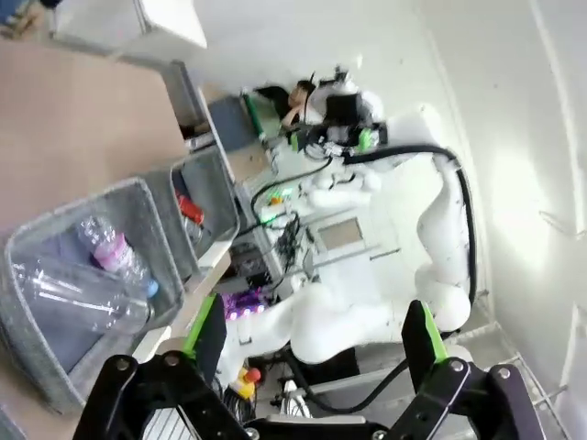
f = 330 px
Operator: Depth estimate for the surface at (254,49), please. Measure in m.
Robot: The camera is 3.187 m from the surface at (254,49).
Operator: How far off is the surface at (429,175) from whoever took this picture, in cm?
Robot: 337.1 cm, roughly.
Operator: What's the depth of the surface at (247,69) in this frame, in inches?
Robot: About 129.6 in from the camera.
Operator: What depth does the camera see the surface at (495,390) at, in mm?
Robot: The surface at (495,390) sits about 80 mm away.
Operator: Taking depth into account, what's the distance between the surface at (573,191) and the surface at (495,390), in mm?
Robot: They're about 2592 mm apart.
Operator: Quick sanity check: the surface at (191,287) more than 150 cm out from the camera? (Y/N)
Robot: N
